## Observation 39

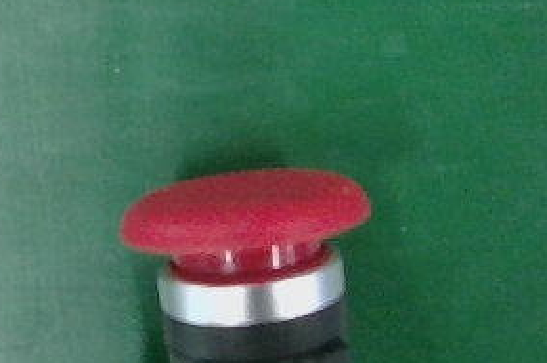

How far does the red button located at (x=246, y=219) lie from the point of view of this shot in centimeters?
13.9 cm.

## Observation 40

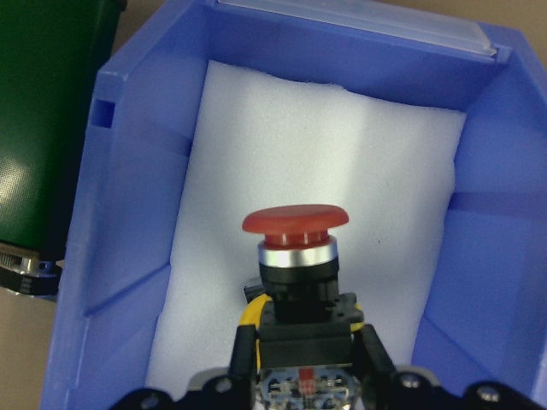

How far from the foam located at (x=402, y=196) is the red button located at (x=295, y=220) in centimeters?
12.3 cm.

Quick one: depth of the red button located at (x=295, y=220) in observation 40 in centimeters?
14.5 cm.

